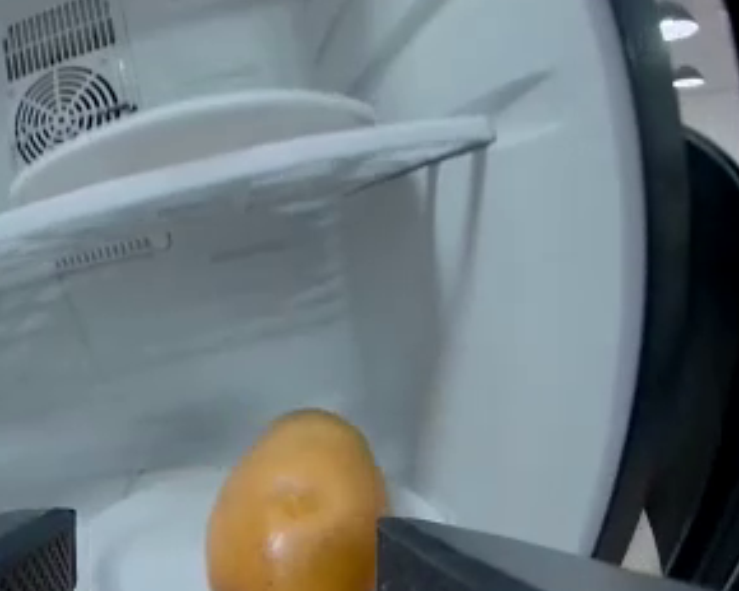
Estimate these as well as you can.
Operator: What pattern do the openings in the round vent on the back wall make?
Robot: Concentric rings of slots
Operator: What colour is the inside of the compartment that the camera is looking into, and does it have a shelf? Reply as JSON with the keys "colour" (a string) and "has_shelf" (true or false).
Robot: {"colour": "white", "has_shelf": true}
Operator: The white plate at pixel (136, 589) — depth?
Robot: About 0.110 m from the camera.
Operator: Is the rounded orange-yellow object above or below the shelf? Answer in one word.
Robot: Below
